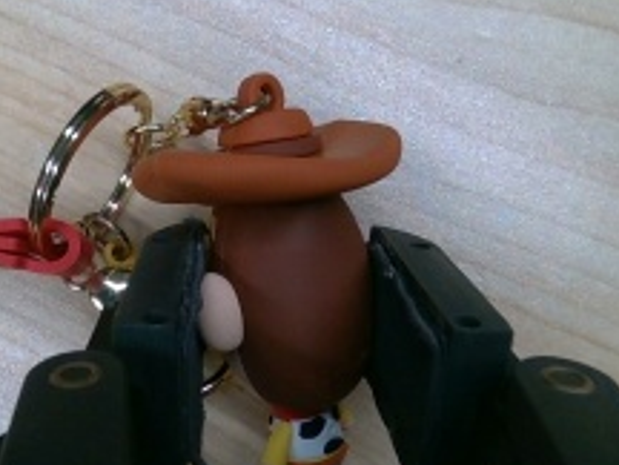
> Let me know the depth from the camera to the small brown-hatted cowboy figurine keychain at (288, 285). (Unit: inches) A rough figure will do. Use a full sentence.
Looking through the camera, the small brown-hatted cowboy figurine keychain at (288, 285) is about 3 inches away.
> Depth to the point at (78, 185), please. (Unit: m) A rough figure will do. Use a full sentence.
The distance between the lens and the point at (78, 185) is 0.11 meters.
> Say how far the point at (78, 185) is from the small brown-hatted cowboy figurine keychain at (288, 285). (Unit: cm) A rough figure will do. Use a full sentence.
The direct distance between the point at (78, 185) and the small brown-hatted cowboy figurine keychain at (288, 285) works out to 5 centimeters.
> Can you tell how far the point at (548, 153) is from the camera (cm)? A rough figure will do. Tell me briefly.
The point at (548, 153) sits 12 centimeters from the camera.
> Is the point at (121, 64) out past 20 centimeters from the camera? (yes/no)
no
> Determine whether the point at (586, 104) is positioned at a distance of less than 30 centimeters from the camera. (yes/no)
yes
